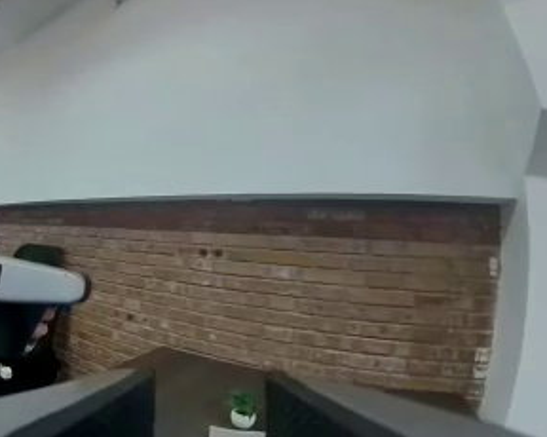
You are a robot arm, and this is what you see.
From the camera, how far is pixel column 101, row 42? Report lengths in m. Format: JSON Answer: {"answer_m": 1.451}
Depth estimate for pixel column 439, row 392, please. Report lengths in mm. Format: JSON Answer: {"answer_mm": 898}
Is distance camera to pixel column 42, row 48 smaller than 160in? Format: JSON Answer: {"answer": true}
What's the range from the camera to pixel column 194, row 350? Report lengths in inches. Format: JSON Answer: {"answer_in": 44.7}
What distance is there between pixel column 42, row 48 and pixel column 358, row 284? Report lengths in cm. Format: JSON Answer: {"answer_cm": 283.3}
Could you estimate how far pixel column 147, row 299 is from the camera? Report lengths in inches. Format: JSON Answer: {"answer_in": 48.8}
